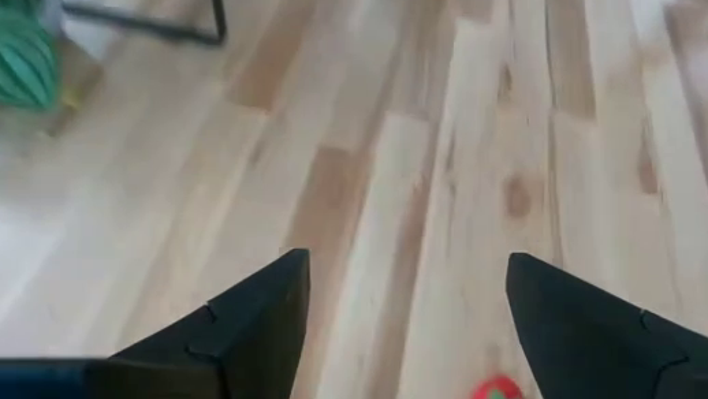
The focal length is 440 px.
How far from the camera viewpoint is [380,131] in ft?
1.140

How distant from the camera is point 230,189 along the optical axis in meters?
0.307

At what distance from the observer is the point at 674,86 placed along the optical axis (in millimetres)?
411

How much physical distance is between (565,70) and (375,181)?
230mm

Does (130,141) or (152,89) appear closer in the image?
(130,141)

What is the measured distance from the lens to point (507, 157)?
345 millimetres

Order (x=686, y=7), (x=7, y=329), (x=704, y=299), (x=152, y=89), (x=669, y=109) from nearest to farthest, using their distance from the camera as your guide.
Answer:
(x=7, y=329) < (x=704, y=299) < (x=152, y=89) < (x=669, y=109) < (x=686, y=7)

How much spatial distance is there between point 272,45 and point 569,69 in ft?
0.903

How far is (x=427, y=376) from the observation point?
0.252 metres

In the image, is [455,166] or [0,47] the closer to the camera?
[0,47]

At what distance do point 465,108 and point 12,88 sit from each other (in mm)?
313

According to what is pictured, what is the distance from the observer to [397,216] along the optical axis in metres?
0.307

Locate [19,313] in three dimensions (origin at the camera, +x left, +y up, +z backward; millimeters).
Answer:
(187, -64, -252)

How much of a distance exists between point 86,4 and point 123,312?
0.954 feet

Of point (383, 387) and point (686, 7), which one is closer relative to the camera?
point (383, 387)

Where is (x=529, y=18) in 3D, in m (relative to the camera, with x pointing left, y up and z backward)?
(-0.181, 0.186, -0.448)

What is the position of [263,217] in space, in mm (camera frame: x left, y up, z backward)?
(60, -12, -298)

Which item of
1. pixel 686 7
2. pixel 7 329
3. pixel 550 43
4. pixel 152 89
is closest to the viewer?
pixel 7 329

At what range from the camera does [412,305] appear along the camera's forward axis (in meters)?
0.274

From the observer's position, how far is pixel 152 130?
1.077 feet

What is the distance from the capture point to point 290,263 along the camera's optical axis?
9.8cm

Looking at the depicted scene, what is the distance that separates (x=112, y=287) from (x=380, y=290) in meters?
0.159

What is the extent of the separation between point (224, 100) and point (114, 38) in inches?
4.64
